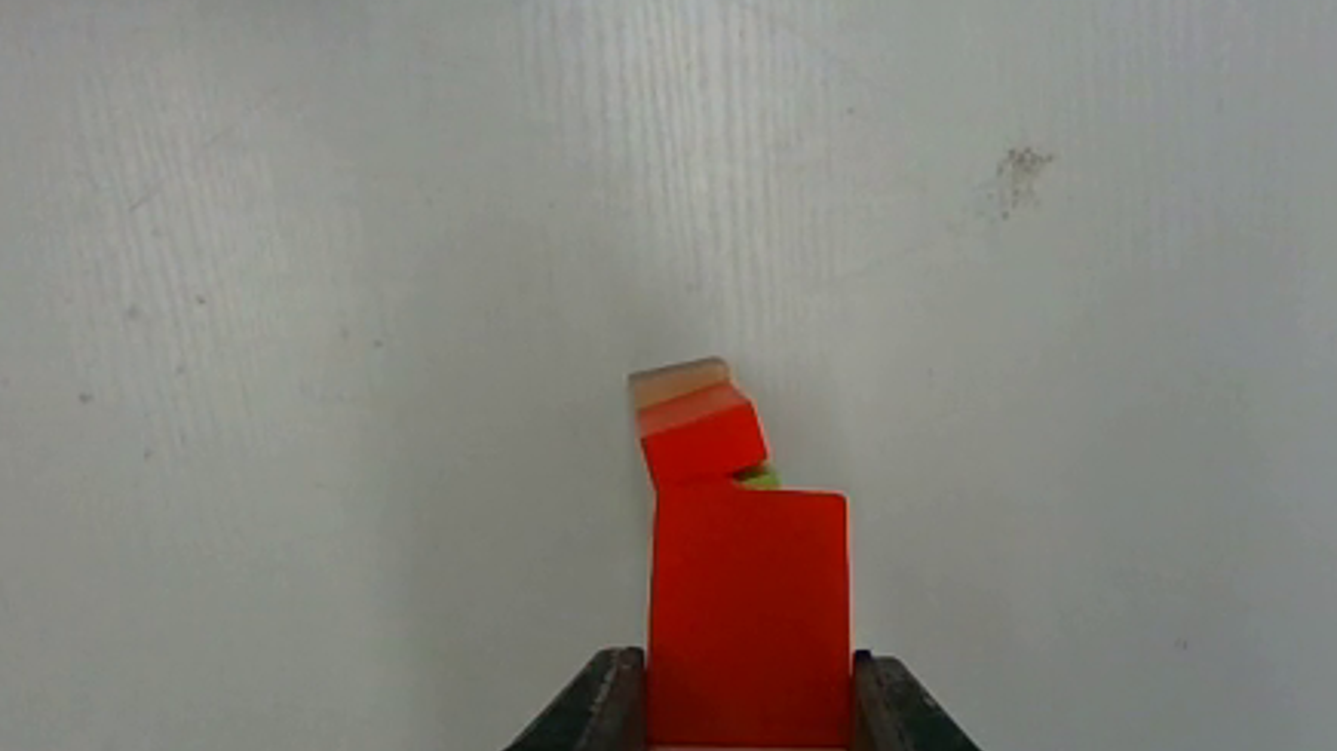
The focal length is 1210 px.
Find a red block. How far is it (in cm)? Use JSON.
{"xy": [746, 590], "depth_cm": 15.0}
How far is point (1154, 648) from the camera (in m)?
0.346
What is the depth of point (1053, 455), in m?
0.331
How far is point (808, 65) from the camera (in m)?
0.304
